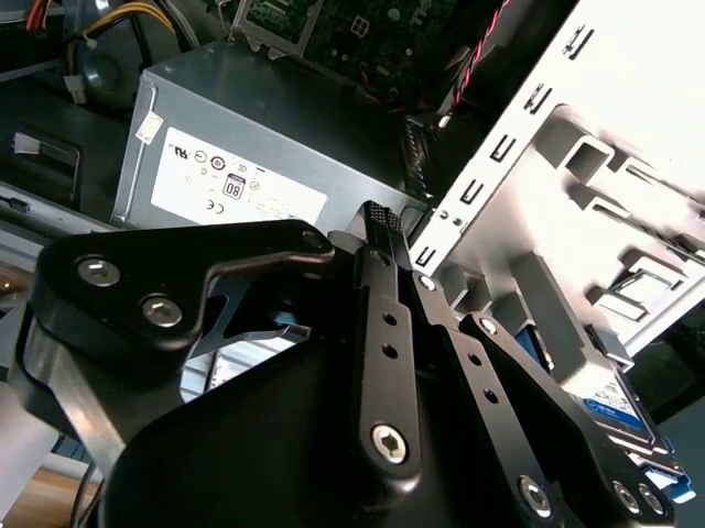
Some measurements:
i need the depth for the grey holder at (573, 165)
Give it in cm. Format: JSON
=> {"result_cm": 33.7}
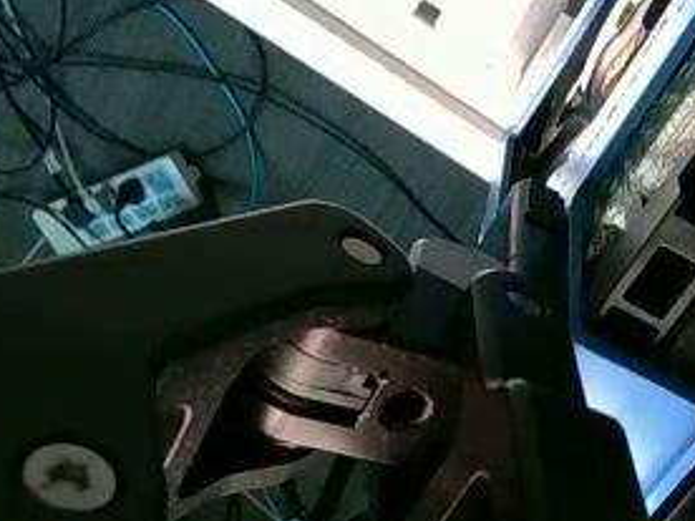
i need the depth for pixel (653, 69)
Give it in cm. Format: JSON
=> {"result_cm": 15.2}
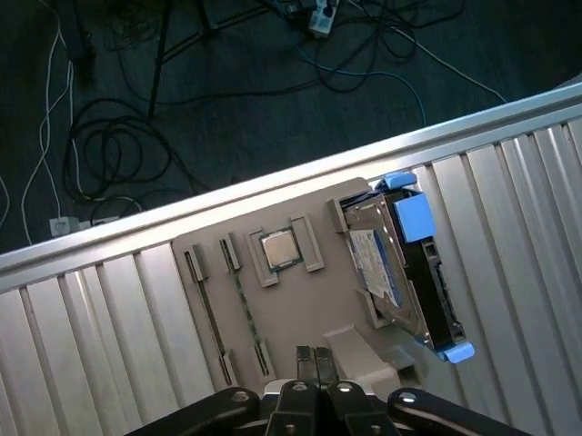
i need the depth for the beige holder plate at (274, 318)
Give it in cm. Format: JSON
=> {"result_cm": 36.3}
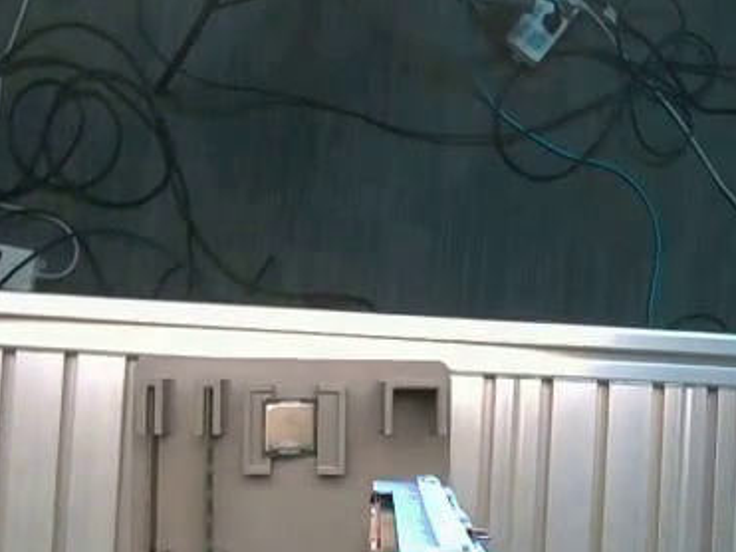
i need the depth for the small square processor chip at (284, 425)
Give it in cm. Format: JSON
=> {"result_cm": 50.2}
